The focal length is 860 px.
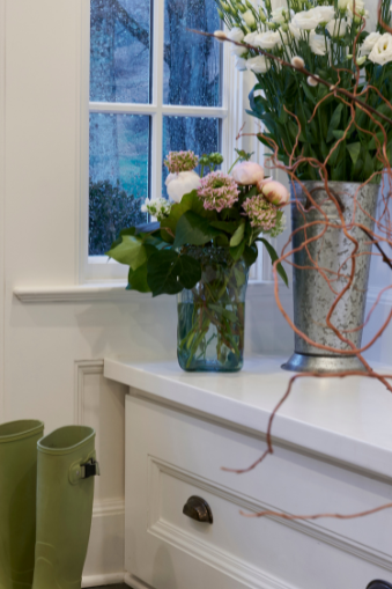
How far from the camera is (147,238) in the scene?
2.09 meters

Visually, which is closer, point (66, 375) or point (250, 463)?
point (250, 463)

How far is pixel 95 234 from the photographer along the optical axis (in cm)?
229

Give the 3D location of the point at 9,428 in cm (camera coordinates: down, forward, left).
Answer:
(31, 204, 44)

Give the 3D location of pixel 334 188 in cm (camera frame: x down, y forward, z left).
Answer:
(-25, 203, -33)

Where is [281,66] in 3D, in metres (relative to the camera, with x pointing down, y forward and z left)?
(-0.55, 2.08, -0.21)

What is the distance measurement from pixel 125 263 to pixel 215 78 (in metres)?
0.65

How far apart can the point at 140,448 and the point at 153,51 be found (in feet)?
3.44

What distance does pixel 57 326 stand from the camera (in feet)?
7.24

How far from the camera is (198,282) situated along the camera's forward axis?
2.06m

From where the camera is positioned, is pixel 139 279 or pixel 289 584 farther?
pixel 139 279

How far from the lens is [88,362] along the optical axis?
7.38 ft

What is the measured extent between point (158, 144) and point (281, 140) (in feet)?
1.19

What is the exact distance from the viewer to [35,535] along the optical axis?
6.52 ft

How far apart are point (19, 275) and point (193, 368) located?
19.6 inches

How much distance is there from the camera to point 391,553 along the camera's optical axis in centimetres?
145

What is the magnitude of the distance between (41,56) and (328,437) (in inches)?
47.7

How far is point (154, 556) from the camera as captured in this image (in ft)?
6.98

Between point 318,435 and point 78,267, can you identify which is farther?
point 78,267

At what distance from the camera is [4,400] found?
217 cm
